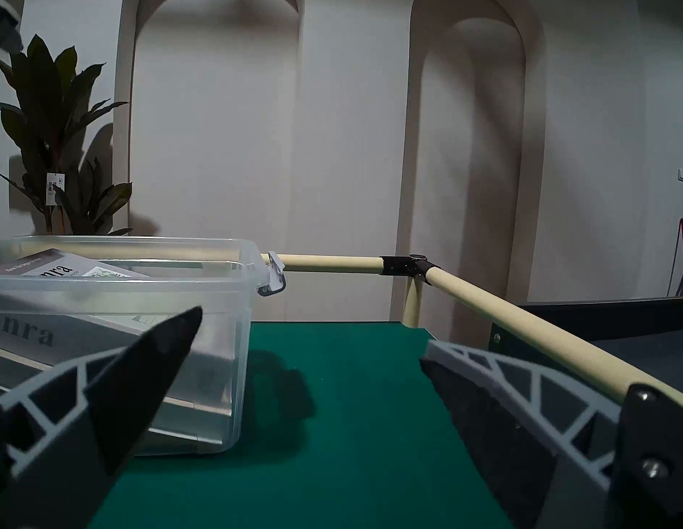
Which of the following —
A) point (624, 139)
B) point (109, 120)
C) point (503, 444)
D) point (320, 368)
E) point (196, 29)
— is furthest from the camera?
point (624, 139)

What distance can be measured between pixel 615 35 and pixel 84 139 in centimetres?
347.2

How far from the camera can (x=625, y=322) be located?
19.42 inches

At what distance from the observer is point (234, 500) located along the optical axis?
26.8cm

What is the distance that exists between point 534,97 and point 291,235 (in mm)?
1839

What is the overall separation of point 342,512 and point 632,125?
10.603ft

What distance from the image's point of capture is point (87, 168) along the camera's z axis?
4.679 ft

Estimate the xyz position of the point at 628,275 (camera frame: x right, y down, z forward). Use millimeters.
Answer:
(2259, 106, 2600)

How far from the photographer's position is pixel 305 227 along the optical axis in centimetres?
180.0

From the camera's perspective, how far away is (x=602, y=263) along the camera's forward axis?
2475 millimetres

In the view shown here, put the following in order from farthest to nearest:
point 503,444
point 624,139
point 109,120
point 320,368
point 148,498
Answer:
point 624,139
point 109,120
point 320,368
point 148,498
point 503,444

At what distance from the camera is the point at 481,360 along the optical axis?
91mm

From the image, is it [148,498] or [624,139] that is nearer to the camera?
[148,498]

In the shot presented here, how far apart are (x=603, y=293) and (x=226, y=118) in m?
2.874

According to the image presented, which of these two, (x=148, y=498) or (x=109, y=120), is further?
(x=109, y=120)

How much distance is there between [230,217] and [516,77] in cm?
207.8

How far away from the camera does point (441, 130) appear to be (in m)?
2.138

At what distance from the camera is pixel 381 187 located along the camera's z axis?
1855mm

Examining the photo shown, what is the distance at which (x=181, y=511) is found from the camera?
9.80 inches

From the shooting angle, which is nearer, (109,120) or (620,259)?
(109,120)

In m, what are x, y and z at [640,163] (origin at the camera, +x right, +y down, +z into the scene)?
(2.286, -0.735, 2.420)

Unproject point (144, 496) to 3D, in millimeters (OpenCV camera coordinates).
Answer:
(-158, 193, 255)

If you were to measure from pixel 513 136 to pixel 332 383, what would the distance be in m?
2.398
